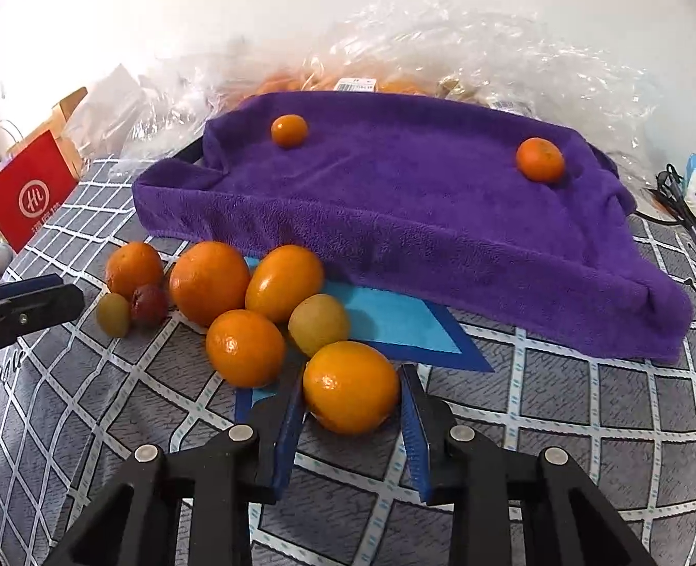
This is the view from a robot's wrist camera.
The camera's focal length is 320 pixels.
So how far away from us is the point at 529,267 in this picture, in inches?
Roughly 4.6in.
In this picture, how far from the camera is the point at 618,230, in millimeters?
Roughly 133mm.
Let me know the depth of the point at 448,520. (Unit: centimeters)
Roughly 8.5cm.
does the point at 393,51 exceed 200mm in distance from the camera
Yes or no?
Yes.
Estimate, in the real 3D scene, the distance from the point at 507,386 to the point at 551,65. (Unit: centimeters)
Roughly 35.3cm.
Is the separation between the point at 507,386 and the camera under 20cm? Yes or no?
Yes.
